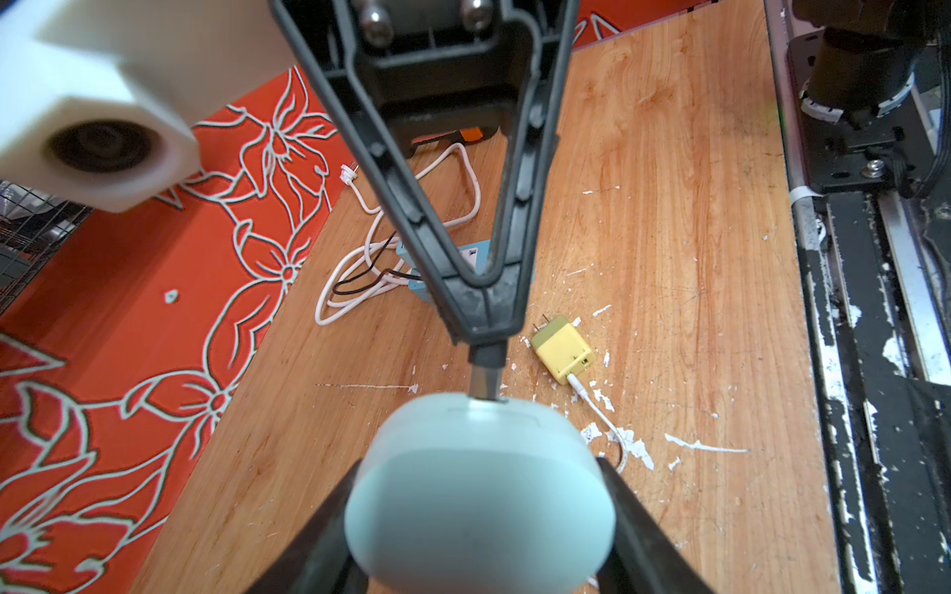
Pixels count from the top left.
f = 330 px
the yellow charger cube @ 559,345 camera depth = 29.8 centimetres.
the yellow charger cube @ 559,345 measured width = 4.0 centimetres.
